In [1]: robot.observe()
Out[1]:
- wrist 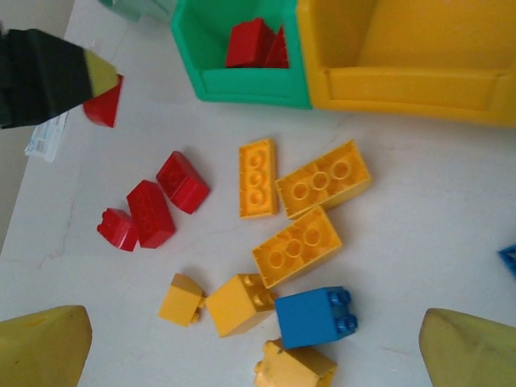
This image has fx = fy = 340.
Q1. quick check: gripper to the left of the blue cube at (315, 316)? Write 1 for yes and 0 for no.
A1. 1

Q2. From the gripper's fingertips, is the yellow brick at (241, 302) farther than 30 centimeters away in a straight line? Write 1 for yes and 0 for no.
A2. 0

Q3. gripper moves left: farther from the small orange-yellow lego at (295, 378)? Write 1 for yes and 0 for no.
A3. 1

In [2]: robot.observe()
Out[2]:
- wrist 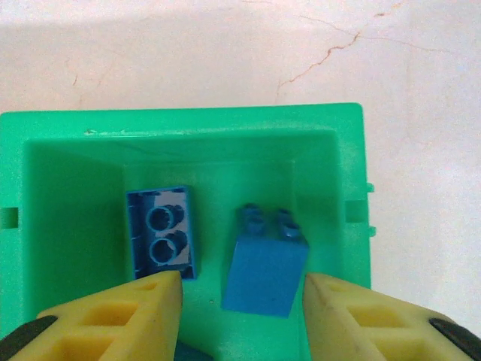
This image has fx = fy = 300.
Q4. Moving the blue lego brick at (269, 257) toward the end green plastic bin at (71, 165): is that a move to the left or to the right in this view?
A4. left

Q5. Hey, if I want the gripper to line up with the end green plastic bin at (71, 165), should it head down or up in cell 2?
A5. up

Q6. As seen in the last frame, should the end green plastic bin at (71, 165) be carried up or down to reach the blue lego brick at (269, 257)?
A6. down

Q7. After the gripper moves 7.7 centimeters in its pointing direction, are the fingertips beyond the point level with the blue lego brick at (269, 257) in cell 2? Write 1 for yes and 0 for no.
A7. 1

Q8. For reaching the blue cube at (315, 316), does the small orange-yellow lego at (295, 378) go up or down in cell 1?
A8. up

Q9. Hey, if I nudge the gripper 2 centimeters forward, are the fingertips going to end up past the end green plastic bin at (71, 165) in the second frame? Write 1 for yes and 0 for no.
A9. 0

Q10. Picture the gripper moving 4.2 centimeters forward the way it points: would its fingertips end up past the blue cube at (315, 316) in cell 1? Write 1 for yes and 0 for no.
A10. 0

